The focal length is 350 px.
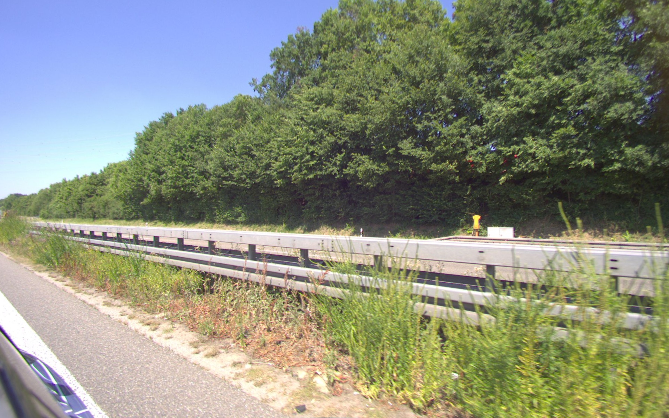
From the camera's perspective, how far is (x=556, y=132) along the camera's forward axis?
2148 cm

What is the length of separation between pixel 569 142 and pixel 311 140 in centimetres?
2011

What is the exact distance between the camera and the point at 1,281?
26.1ft

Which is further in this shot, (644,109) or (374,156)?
(374,156)

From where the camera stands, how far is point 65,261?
9.67 meters

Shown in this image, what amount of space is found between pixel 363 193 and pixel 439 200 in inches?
294

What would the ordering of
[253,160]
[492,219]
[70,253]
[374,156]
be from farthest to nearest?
[253,160] → [374,156] → [492,219] → [70,253]

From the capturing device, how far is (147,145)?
59.2 meters

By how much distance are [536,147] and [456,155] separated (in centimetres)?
479

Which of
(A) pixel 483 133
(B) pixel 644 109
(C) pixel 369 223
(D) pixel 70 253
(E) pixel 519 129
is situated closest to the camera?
(D) pixel 70 253

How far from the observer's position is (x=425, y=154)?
23.6 metres

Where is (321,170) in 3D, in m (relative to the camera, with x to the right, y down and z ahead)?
(-0.69, -3.33, 32.09)

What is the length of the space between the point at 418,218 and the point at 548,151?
1137cm

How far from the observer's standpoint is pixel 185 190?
4868 cm

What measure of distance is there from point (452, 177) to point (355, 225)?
36.5 feet

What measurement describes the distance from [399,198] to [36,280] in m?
24.7

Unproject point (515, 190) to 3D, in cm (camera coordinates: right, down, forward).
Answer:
(1243, -117, 2323)

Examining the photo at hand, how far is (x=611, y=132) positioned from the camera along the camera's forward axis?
1869 centimetres

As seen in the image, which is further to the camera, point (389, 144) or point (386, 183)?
point (386, 183)

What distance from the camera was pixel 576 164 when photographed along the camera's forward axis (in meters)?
19.4

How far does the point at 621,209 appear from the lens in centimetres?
2063

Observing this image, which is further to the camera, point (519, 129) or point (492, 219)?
point (492, 219)

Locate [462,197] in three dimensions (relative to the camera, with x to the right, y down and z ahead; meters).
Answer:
(11.05, -0.84, 28.75)
